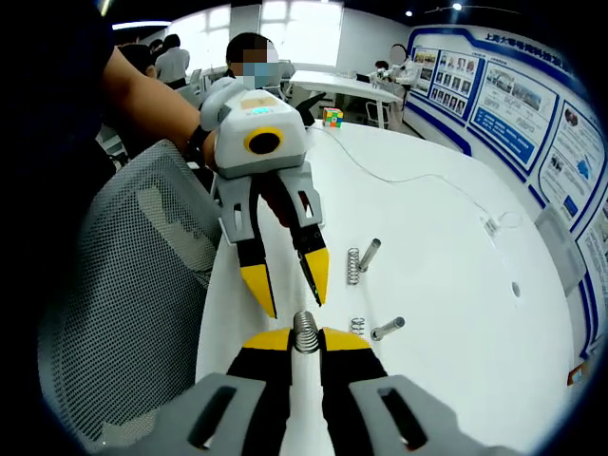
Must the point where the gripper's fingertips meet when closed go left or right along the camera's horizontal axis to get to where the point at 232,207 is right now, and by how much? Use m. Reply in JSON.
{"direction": "left", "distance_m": 0.066}

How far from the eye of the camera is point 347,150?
19.19 inches

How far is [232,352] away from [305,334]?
5.01 inches

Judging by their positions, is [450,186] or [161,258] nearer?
[161,258]

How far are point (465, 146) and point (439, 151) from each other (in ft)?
7.015

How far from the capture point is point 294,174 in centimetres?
17.3

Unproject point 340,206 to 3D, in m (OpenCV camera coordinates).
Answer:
(0.057, -0.049, 0.340)

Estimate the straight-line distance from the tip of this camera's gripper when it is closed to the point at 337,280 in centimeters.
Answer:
13.0

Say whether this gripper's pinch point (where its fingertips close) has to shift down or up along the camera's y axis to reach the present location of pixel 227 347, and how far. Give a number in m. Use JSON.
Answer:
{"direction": "down", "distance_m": 0.062}

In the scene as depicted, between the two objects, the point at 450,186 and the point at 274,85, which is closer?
the point at 450,186

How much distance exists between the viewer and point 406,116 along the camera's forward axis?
124.80 inches

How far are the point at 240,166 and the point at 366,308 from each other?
207 millimetres

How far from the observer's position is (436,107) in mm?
2235

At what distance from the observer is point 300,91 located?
6.549 feet

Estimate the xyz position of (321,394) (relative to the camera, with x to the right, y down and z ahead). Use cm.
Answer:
(1.5, 16.5, 16.0)

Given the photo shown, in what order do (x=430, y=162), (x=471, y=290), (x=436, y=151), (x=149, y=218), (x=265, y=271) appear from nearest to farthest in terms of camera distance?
(x=265, y=271)
(x=149, y=218)
(x=471, y=290)
(x=430, y=162)
(x=436, y=151)

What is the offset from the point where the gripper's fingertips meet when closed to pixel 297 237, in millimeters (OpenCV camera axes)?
(-12, -59, 39)

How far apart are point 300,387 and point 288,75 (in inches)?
134.95

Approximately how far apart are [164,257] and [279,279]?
14.9cm

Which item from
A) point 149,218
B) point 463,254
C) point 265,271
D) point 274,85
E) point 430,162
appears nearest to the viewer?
point 265,271

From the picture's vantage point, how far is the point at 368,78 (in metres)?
2.241

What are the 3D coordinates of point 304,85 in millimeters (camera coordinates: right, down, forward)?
(-28, -1405, 1499)

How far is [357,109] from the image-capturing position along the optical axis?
6.627ft

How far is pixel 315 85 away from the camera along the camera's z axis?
4.948ft

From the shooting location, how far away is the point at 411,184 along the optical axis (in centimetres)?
41.6

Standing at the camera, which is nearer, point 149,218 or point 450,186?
point 149,218

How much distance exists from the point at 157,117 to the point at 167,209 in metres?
0.140
